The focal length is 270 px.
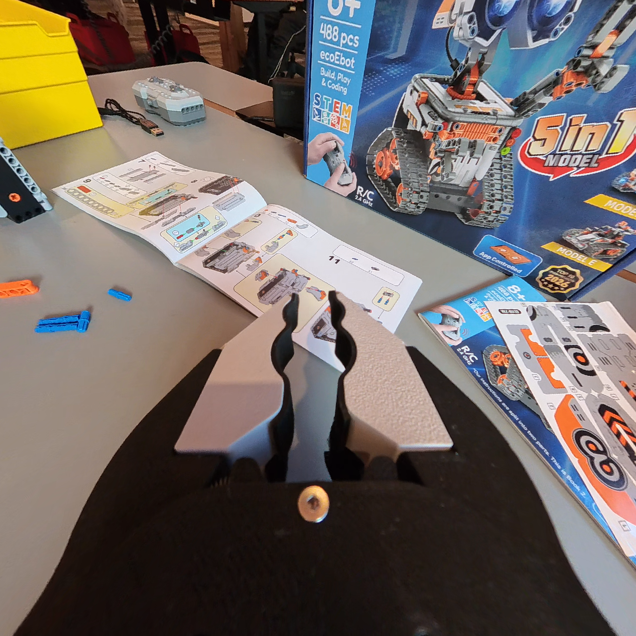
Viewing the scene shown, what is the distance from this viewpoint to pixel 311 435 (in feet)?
0.528

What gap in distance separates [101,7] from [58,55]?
4169 millimetres

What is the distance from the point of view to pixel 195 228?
0.245 meters

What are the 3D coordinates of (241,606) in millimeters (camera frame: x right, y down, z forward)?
(-11, 42, 39)

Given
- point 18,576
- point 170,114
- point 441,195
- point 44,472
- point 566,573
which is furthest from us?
point 170,114

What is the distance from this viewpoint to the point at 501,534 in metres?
0.049

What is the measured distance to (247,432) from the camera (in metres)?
0.067

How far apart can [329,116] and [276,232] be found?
135 mm

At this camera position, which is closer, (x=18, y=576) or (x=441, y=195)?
(x=18, y=576)

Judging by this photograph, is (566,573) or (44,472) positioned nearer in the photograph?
(566,573)

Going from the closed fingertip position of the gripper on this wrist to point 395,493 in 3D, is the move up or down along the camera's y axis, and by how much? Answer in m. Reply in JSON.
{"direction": "down", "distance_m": 0.047}

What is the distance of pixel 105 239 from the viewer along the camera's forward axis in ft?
0.792

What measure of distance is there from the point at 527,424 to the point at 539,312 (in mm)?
112

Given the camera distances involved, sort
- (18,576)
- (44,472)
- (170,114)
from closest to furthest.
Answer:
(18,576) < (44,472) < (170,114)

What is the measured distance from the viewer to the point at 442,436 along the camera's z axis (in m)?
0.066

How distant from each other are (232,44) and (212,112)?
11.027 feet

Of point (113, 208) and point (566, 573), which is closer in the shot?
point (566, 573)

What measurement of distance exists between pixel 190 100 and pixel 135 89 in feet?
0.279

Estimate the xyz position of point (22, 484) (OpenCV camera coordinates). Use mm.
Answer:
(-148, 83, 133)

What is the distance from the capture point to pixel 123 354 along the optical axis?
0.179m

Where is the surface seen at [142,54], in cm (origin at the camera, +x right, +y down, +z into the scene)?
(-199.9, -300.2, 303.6)

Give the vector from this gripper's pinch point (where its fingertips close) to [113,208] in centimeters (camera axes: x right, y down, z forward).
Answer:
(-19.9, -9.4, 10.8)

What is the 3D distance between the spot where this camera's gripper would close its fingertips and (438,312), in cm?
12.4

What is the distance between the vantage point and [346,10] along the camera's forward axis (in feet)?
0.695

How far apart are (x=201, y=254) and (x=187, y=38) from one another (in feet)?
12.181

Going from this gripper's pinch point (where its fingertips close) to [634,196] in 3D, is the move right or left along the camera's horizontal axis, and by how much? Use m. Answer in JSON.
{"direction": "right", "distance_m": 0.217}

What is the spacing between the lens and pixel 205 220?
25.2 cm
